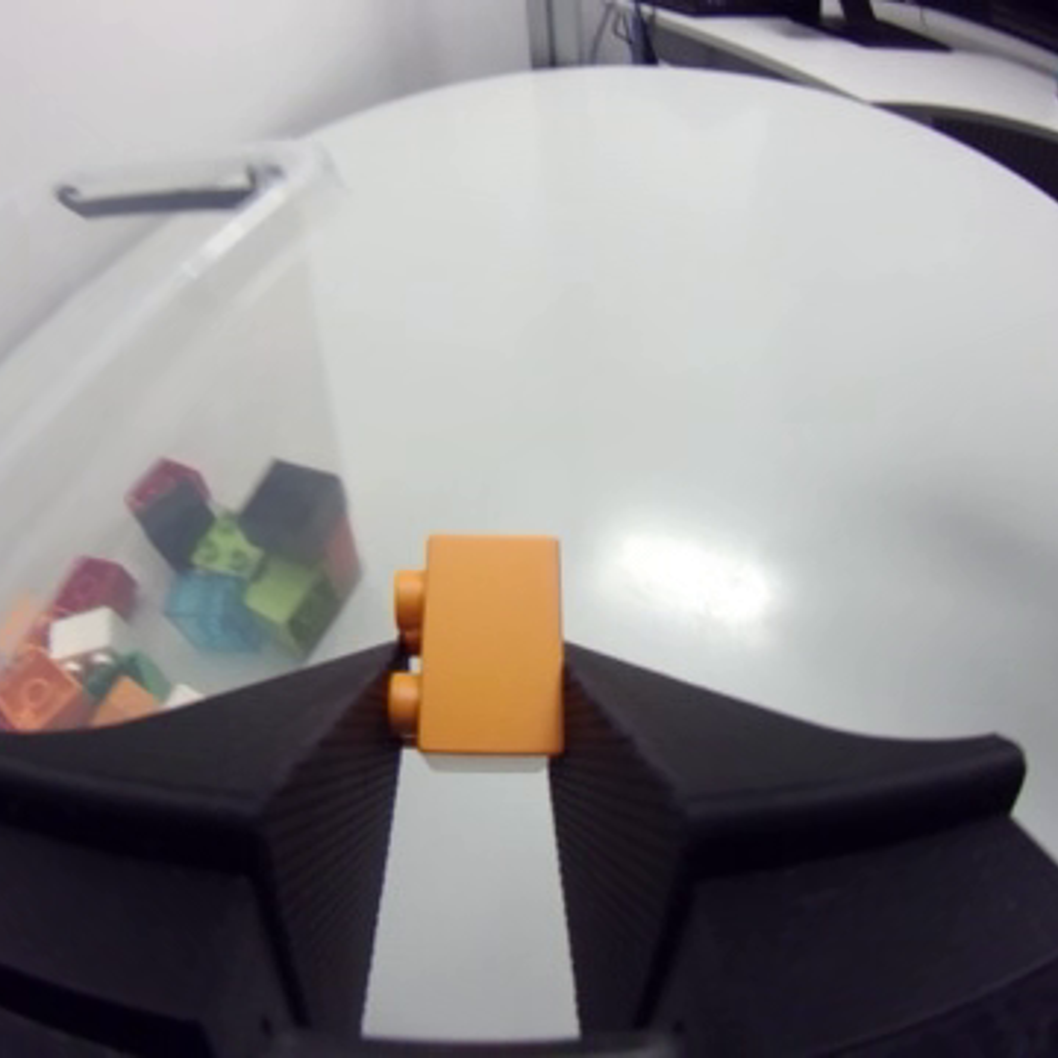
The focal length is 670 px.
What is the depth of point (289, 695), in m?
0.07
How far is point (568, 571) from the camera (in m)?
0.27
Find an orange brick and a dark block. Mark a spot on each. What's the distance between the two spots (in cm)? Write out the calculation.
Orange brick: pixel (39, 700), depth ≈ 12.4 cm
Dark block: pixel (295, 509), depth ≈ 22.0 cm
Gap in the image plane ≈ 5.7 cm
Depth gap = 22.0 - 12.4 = 9.6 cm
Straight-line distance = √(gap in the image plane² + depth gap²) = √(5.7² + 9.6²) = 11.2 cm
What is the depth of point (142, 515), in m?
0.15
